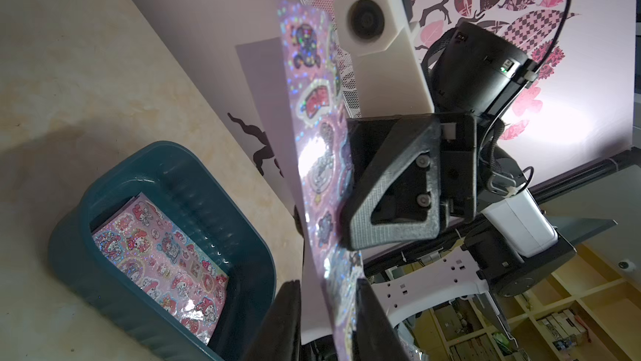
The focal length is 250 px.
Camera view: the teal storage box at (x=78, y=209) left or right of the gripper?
left
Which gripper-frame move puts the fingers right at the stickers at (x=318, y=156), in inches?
left: 0.1 inches / up: 1.9 inches / forward: 0.6 inches
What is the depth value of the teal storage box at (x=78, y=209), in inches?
~7.3 inches
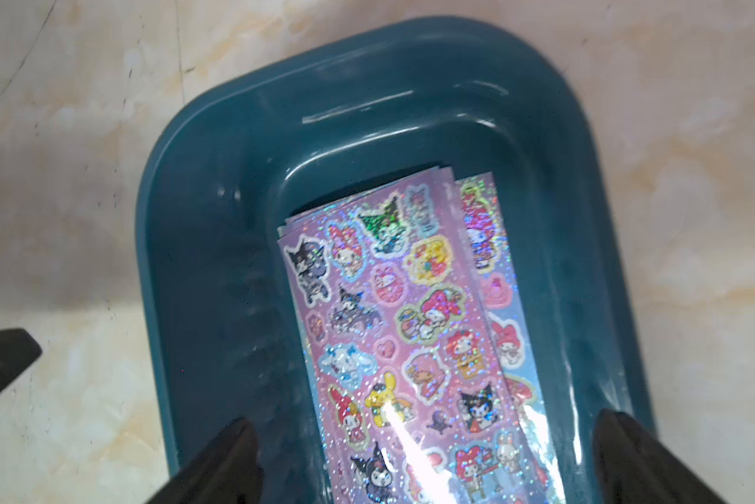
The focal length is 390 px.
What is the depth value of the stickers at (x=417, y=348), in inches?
~6.9 inches
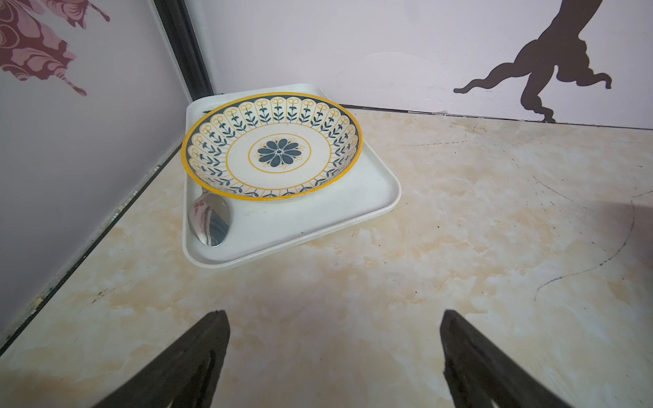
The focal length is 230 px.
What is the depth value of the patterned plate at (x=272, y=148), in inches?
~11.4 inches
